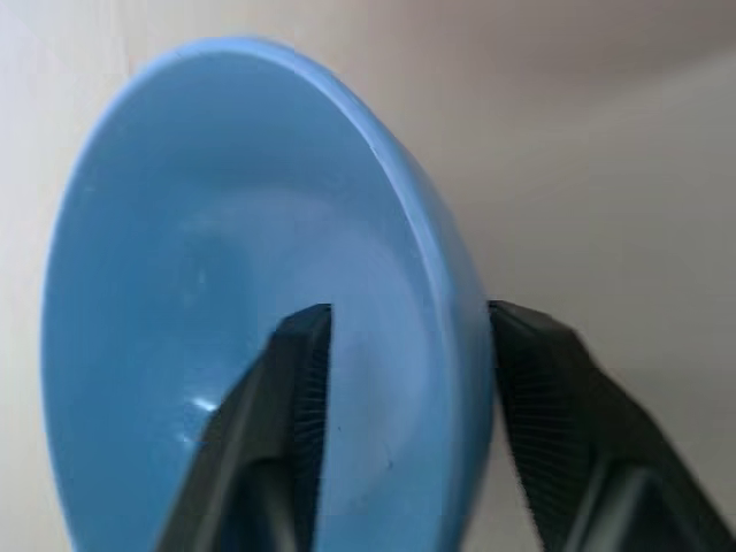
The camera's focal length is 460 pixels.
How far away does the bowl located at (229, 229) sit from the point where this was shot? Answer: 14.7 centimetres
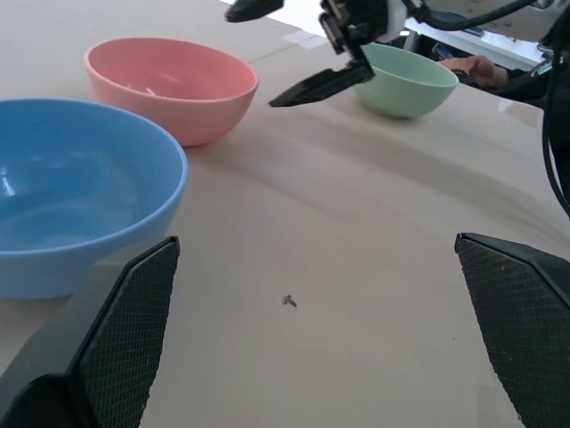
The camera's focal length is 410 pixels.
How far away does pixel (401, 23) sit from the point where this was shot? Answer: 30.8 centimetres
